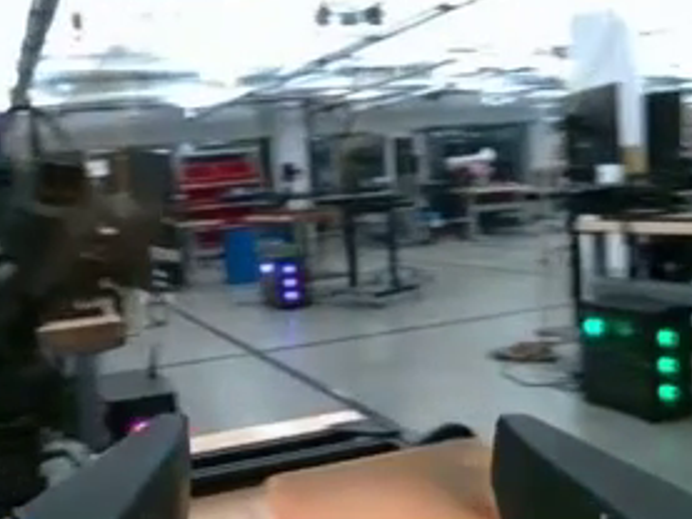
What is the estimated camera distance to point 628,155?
389.4cm

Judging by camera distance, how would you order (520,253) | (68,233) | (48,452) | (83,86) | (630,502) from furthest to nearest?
(520,253)
(83,86)
(48,452)
(68,233)
(630,502)

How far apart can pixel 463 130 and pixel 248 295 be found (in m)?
2.055

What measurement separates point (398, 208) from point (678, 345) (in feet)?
10.021

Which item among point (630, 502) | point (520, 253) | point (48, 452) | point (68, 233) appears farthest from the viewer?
point (520, 253)

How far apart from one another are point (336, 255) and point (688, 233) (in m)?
3.294

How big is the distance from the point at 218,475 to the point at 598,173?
3527 millimetres

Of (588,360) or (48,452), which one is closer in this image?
(48,452)

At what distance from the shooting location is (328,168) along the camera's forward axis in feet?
20.004

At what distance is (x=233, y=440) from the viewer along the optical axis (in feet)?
2.773

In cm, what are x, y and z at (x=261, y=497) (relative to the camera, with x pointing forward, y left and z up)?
(72.4, 7.8, -21.8)

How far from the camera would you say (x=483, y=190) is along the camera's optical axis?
625.2cm

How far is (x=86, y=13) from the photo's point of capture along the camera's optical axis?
5.528m

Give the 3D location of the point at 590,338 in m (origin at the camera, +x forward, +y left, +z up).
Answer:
(3.677, -1.072, -0.354)

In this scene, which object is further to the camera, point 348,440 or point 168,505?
point 348,440

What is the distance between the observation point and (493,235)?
6306 mm

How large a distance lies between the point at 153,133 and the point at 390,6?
6.252ft

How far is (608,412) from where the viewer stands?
3.557 meters

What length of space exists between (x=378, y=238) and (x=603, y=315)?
9.386 ft

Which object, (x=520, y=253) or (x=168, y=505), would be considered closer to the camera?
(x=168, y=505)

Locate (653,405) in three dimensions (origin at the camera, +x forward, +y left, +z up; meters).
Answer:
(3.412, -1.252, -0.606)

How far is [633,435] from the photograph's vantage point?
10.690 ft

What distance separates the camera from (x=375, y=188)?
20.205 feet
